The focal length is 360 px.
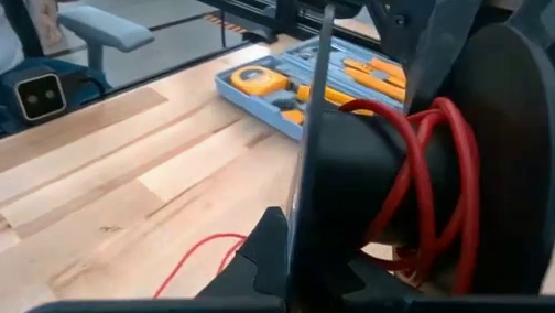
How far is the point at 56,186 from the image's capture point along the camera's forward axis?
0.31 m

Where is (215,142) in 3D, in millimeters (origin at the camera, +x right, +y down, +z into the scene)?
(-68, -15, 382)

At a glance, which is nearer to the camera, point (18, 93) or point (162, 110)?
point (18, 93)

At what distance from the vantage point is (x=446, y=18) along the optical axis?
103 millimetres

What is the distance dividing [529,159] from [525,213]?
0.01 metres

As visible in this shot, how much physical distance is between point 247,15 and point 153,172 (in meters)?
0.46

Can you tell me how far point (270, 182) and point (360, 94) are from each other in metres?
0.19

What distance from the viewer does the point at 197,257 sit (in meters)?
0.27

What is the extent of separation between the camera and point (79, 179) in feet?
1.04

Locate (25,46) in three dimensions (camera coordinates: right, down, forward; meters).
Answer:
(-0.551, -0.240, 0.744)

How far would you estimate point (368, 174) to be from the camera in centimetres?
9.6

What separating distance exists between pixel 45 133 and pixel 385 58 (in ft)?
1.56

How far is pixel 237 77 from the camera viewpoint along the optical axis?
44.6 centimetres

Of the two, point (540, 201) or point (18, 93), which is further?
point (18, 93)

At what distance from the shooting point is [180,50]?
2.38 metres

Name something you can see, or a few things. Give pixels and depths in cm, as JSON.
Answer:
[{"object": "round black plastic spool", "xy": [505, 153], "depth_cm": 8.5}]

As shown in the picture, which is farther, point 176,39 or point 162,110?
point 176,39

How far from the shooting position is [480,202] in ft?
0.30
